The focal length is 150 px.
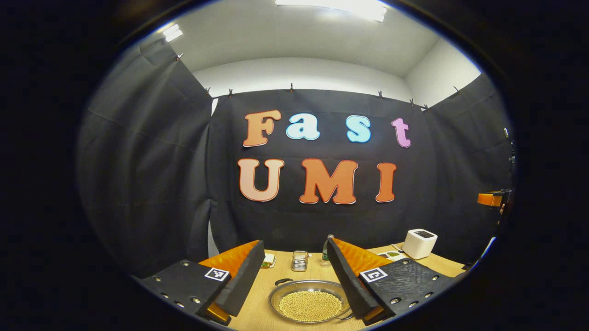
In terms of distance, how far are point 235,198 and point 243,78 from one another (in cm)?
131.2

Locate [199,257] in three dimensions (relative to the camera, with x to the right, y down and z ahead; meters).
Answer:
(-0.655, 0.695, 0.673)

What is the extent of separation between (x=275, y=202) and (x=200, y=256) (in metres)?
0.73

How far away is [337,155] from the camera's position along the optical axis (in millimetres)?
925

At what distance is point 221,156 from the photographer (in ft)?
3.45

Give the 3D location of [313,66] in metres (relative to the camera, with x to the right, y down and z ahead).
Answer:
(0.197, -1.188, 1.154)

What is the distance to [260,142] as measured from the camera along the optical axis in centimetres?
102.0

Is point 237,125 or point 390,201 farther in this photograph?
point 237,125

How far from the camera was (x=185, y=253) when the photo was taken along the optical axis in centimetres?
57.1

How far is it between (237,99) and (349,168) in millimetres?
1121

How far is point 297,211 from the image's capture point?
2.974 ft

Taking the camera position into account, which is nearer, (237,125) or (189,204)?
(189,204)

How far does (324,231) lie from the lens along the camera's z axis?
2.834 ft

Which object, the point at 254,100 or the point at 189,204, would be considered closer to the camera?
the point at 189,204

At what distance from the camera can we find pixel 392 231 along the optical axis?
2.684 ft

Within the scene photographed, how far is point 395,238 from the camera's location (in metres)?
0.81

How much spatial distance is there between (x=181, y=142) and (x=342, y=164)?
105.9cm
